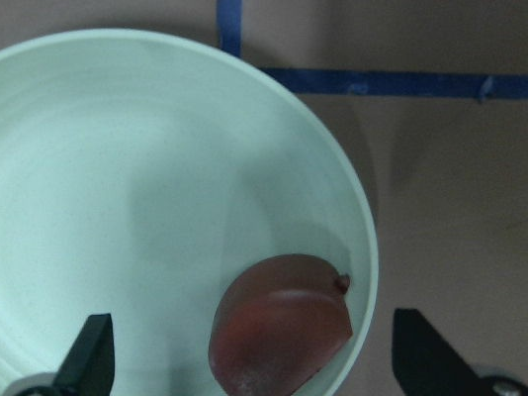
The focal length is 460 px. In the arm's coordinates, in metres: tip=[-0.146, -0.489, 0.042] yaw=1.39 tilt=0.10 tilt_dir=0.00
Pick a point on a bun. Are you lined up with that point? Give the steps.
Bun: at (283, 325)
Where the gripper would land: (246, 303)
Error right in the image ≈ 0.013 m
Error up in the image ≈ -0.007 m
Image right, in the arm's axes = (cos(yaw), sin(yaw)) = (cos(1.39), sin(1.39)) = (0.180, 0.984)
Image up, in the arm's axes = (-sin(yaw), cos(yaw)) = (-0.984, 0.180)
Move = error right · image right + error up · image up = 0.013 · (0.180, 0.984) + (-0.007) · (-0.984, 0.180) = (0.009, 0.012) m
Target = tip + move = (-0.146, -0.489) + (0.009, 0.012) = (-0.137, -0.477) m
Length of the move = √(0.009² + 0.012²) = 0.015 m
Lined up (within 0.02 m)? 0.015 < 0.02, so yes
